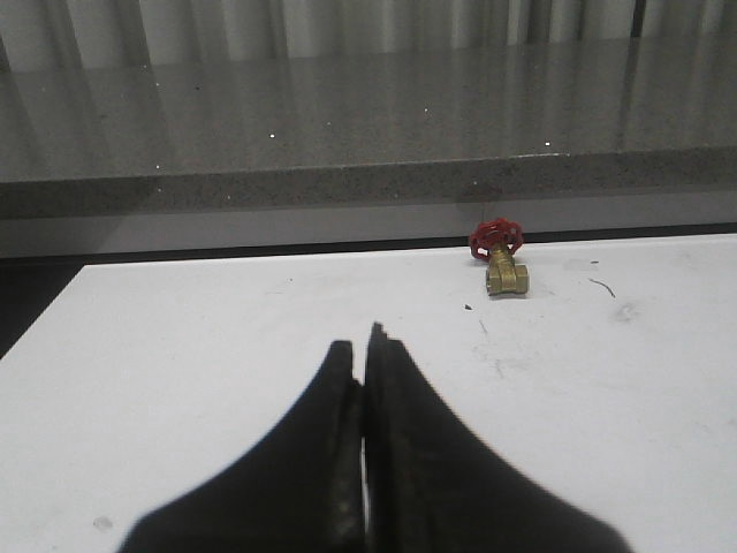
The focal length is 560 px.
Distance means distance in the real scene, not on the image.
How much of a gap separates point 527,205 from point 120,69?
0.89m

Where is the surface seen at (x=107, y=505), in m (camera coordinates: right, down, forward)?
(-0.151, 0.147, 0.329)

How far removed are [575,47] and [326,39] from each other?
46.9 cm

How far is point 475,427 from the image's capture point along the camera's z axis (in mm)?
367

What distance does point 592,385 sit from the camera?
15.59 inches

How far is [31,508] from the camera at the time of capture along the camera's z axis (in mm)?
328

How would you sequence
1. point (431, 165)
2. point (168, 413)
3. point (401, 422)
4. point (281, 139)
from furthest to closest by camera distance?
point (281, 139) > point (431, 165) > point (168, 413) > point (401, 422)

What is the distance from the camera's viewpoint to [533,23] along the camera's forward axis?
3.599ft

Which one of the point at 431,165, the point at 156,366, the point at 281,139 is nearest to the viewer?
the point at 156,366

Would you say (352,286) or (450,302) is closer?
(450,302)

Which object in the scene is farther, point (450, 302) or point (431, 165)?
point (431, 165)

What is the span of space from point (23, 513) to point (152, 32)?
97.5cm

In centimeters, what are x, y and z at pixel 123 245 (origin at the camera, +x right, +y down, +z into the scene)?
(-25.9, -0.5, 59.8)

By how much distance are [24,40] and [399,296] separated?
1018 mm

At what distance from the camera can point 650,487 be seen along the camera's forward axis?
1.053 feet

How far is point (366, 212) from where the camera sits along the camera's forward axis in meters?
0.58

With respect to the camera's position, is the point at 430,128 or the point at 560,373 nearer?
the point at 560,373

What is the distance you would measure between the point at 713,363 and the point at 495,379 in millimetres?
157

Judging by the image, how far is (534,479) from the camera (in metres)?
0.33

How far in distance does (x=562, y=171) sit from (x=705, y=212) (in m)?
0.16

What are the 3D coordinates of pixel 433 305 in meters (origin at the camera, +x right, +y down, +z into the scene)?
(0.056, 0.048, 0.493)

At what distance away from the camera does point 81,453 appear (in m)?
0.36

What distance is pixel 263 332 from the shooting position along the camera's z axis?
1.550 feet
